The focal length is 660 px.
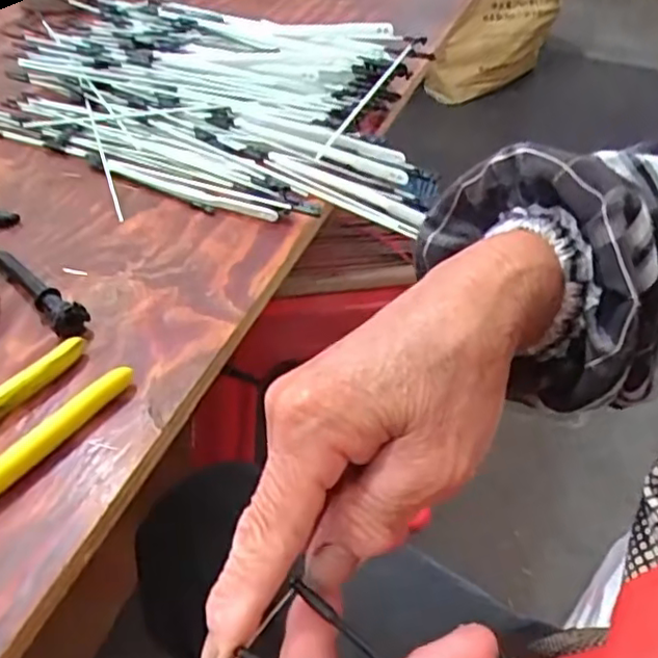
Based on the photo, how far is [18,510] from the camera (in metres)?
0.296

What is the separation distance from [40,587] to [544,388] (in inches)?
9.00

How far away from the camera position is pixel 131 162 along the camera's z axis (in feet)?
1.621

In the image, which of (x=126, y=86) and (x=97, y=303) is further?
(x=126, y=86)

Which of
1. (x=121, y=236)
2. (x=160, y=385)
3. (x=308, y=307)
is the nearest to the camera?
(x=160, y=385)

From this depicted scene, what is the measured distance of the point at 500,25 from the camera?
1.954 metres

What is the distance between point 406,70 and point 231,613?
1.696 feet

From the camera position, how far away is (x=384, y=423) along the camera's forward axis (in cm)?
20.6

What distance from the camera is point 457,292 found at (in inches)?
9.02

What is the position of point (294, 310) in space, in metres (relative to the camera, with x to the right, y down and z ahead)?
(-0.041, -0.022, 0.783)

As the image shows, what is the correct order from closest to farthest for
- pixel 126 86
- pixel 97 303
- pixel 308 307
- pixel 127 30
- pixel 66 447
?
pixel 66 447 < pixel 97 303 < pixel 126 86 < pixel 127 30 < pixel 308 307

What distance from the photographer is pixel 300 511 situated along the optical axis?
0.204 metres

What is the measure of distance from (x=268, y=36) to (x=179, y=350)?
12.90 inches

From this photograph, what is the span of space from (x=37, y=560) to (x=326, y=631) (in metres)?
0.140

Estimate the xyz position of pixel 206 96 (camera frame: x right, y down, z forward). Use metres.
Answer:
(-0.096, -0.182, 0.515)

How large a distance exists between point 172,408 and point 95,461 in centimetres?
4.6

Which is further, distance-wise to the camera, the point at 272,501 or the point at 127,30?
the point at 127,30

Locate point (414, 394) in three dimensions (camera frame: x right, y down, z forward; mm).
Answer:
(27, 21, 207)

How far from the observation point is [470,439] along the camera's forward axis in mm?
212

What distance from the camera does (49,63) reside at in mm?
522

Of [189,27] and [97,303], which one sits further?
[189,27]

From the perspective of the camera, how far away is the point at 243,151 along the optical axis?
501 millimetres

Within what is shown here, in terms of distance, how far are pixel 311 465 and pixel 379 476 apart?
1.02 inches
